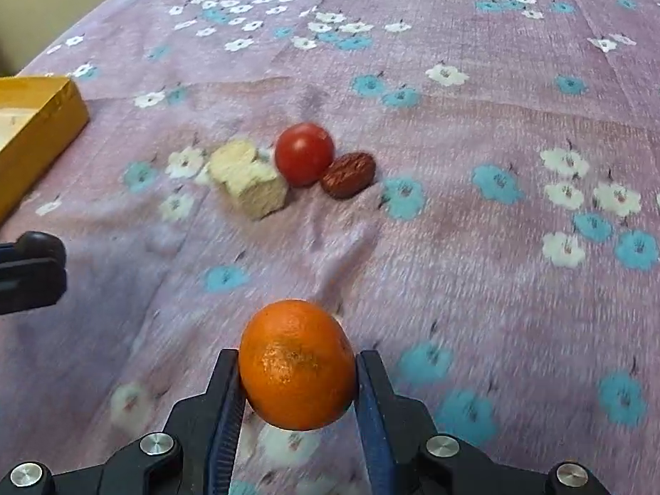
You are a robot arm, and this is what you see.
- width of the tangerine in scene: 1.2 in.
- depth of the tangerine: 4.0 in.
